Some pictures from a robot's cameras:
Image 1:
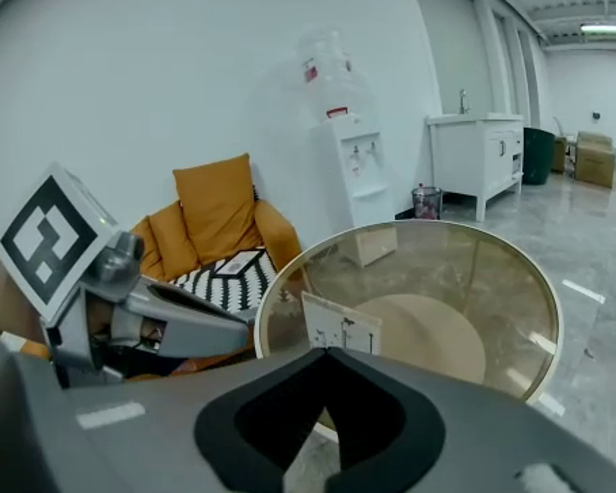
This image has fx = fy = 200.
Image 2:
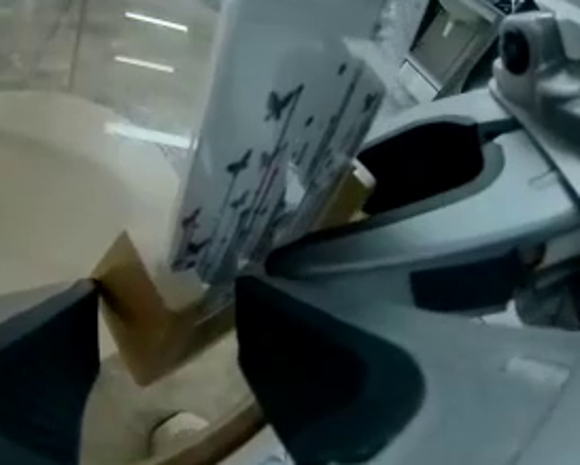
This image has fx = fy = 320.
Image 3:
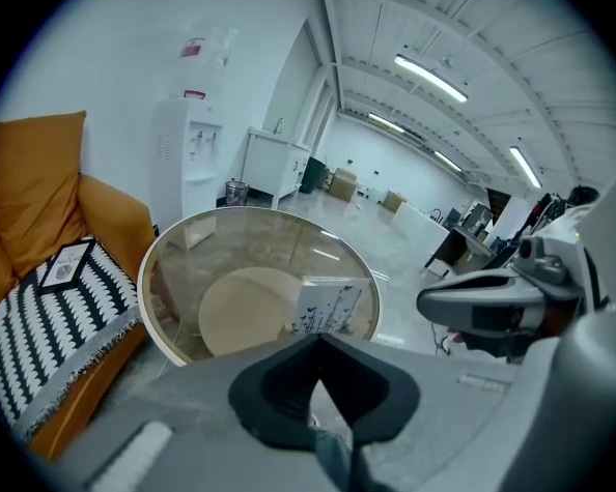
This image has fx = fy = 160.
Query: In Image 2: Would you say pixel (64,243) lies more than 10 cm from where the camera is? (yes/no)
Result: yes
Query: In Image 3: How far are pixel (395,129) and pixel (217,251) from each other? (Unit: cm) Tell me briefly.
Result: The distance is about 552.3 cm.
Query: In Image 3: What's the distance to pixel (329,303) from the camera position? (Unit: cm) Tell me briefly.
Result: That's 18.0 cm.
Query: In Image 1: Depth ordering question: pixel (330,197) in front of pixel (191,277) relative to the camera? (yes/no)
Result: no
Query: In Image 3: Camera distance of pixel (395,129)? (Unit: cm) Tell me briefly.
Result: Somewhere near 367.8 cm.
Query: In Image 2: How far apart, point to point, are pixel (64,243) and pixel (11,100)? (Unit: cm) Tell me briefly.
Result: About 26.4 cm apart.
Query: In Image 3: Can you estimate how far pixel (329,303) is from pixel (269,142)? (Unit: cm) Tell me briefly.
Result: It's about 168.0 cm.
